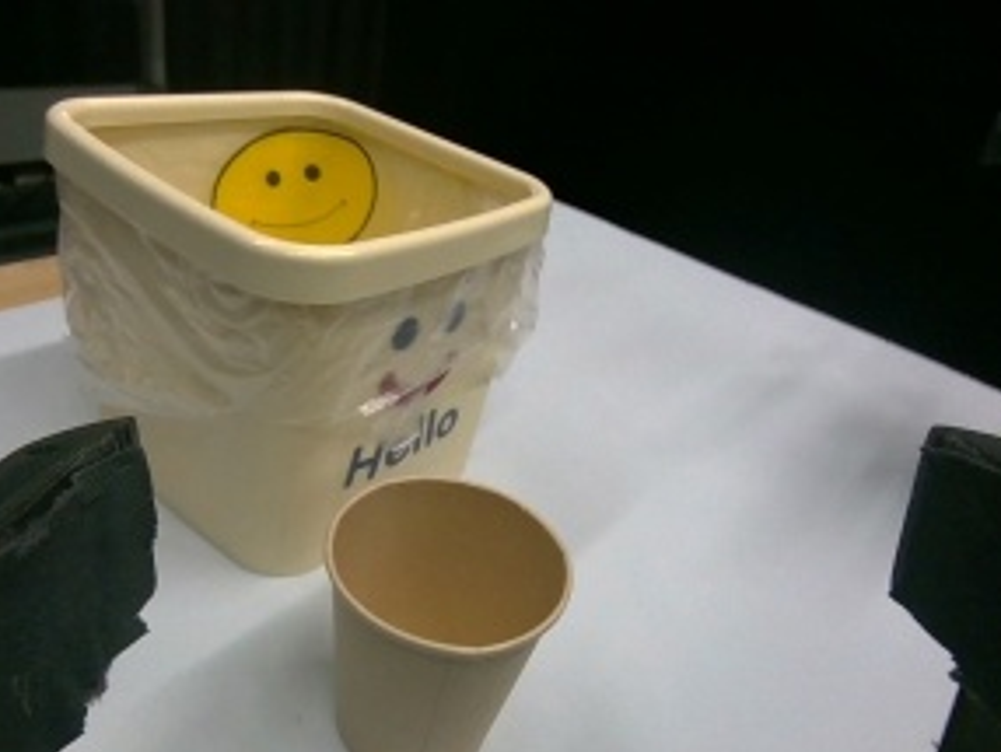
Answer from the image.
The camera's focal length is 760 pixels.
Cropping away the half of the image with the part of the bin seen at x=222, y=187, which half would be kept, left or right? right
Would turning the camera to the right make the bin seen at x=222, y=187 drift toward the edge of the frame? yes
